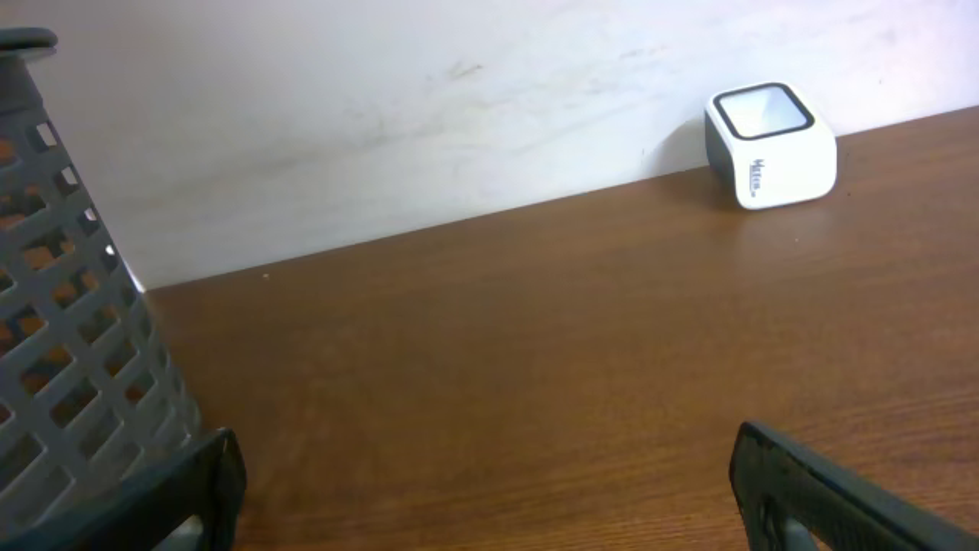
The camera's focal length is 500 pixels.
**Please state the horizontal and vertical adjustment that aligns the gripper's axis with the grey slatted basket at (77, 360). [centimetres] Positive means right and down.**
(-21.1, 7.7)

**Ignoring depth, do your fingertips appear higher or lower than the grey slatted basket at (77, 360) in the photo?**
lower

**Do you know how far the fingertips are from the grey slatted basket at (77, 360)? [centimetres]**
26.2

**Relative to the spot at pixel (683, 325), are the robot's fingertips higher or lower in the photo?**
lower

